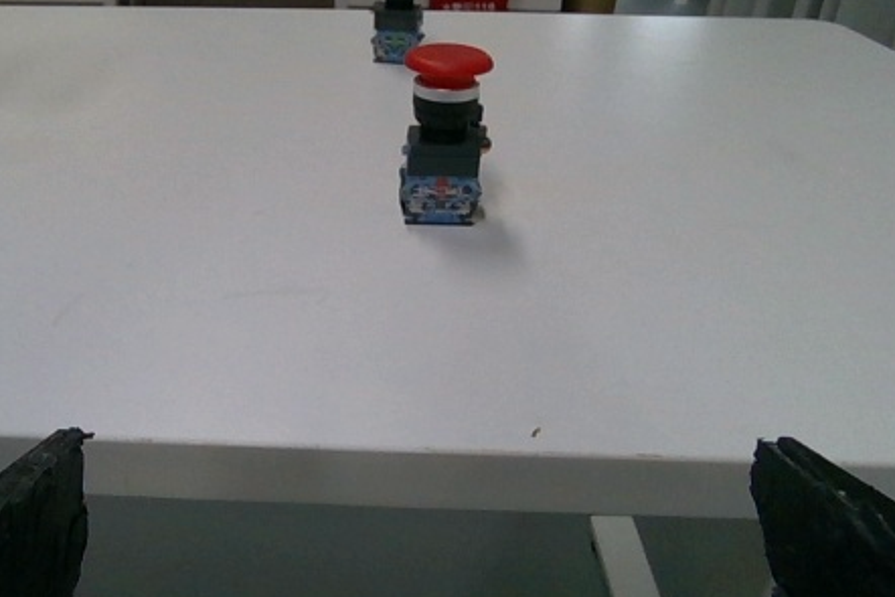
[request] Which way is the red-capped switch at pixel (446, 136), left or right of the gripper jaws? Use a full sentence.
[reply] To reach the red-capped switch at pixel (446, 136), the hand has to go right.
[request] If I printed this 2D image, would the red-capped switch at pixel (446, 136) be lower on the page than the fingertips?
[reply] No.
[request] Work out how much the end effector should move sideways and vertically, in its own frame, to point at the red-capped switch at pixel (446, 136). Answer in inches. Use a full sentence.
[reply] To center the red-capped switch at pixel (446, 136) on the tool axis, the gripper moves 1.5 in to the right and 2.1 in down.
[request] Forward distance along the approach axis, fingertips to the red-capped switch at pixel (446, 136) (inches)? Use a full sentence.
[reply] Along the tool axis, the red-capped switch at pixel (446, 136) sits beyond the tool tip by 10.3 in.
